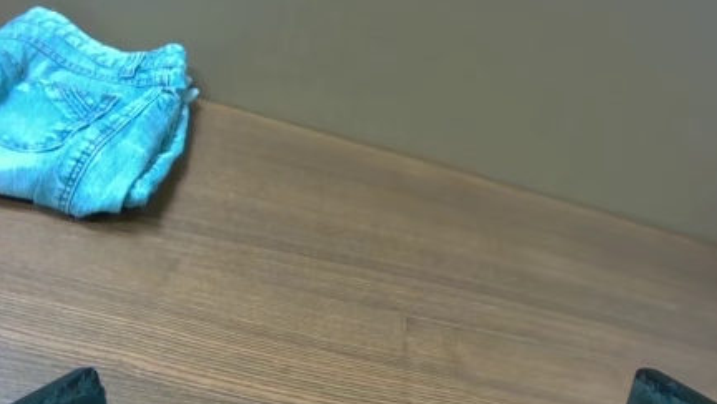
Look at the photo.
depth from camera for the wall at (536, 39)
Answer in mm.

541

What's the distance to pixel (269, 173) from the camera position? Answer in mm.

500

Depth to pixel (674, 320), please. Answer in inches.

19

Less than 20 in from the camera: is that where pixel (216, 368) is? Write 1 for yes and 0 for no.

1

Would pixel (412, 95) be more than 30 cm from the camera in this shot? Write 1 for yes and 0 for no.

1

